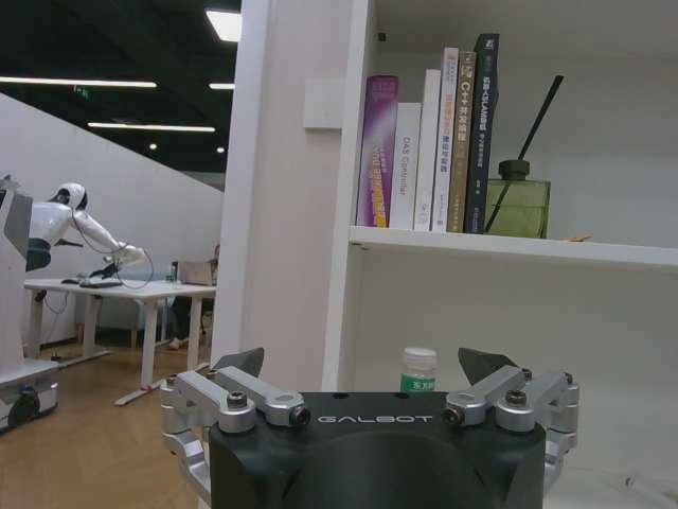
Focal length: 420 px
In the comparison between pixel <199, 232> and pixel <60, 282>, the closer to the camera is pixel <60, 282>.
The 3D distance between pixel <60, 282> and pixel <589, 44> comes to 343.5 centimeters.
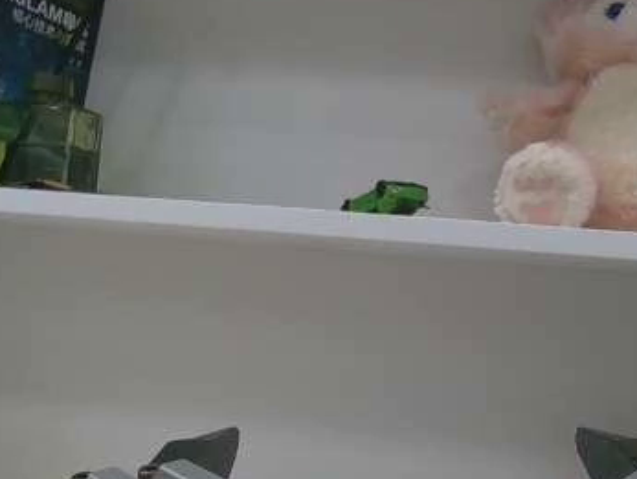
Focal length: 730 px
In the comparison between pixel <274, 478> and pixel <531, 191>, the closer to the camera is pixel <531, 191>.
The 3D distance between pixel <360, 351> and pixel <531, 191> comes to 28.6 centimeters.
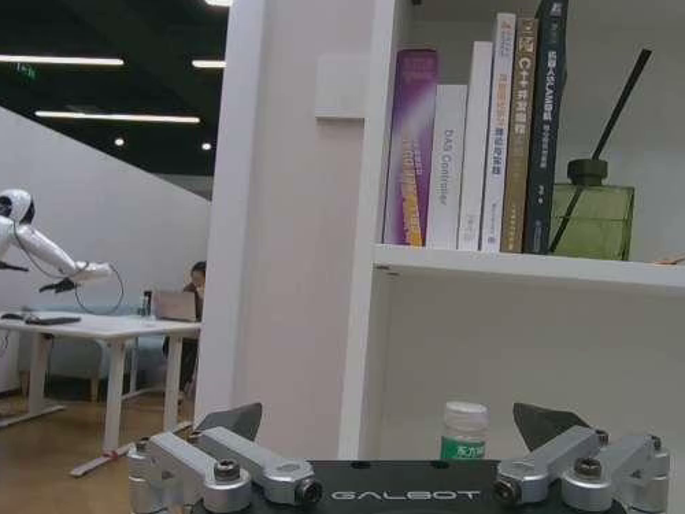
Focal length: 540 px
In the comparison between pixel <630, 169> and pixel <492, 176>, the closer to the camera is pixel <492, 176>.
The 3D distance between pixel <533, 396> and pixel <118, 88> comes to 675.4 centimeters.
